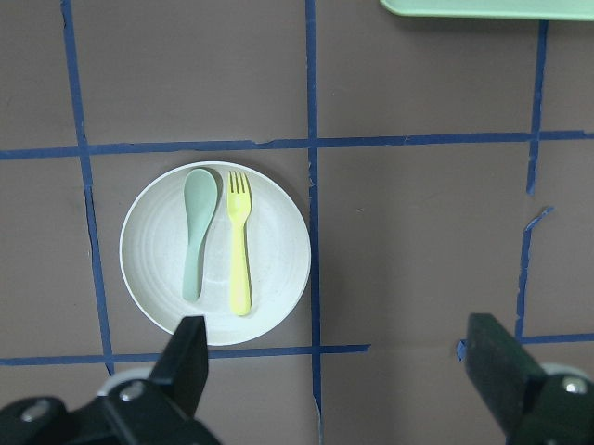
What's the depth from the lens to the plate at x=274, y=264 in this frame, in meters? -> 0.481 m
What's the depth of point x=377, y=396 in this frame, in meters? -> 0.519 m
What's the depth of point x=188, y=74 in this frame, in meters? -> 0.438 m
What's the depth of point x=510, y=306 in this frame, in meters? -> 0.502 m
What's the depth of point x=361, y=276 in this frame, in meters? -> 0.489 m
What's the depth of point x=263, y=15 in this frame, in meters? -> 0.429 m
